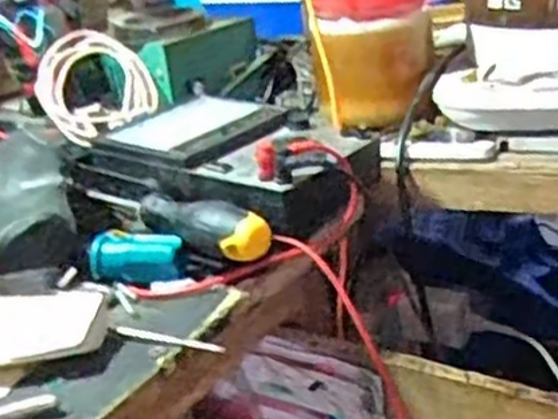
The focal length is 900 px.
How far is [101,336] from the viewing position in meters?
0.47

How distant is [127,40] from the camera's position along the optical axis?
2.472 feet

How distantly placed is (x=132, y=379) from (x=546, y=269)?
602 millimetres

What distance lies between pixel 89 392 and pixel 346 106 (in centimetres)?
31.8

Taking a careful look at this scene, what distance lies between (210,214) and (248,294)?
0.162 ft

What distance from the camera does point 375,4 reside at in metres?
0.66

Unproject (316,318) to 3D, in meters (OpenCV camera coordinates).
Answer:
(0.027, 0.078, 0.636)

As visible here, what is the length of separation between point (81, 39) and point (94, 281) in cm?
29.3

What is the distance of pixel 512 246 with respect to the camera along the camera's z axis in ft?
3.06

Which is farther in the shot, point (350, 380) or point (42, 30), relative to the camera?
point (42, 30)

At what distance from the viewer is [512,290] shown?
92.1cm

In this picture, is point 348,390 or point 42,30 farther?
point 42,30

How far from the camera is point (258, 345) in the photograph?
0.60m

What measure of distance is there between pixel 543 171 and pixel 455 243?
35.4 cm

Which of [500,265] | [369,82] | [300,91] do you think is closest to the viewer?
[369,82]

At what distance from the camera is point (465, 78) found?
0.65 metres

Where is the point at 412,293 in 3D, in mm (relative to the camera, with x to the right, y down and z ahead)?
(101, 64, 677)

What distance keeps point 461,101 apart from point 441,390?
0.20 metres

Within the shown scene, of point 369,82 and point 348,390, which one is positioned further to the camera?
point 369,82

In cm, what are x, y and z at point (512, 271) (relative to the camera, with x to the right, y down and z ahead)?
(24.5, 6.5, 92.4)

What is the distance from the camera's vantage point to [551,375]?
66.4cm

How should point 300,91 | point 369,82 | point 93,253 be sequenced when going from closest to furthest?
point 93,253 < point 369,82 < point 300,91

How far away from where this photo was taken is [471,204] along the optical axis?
615mm
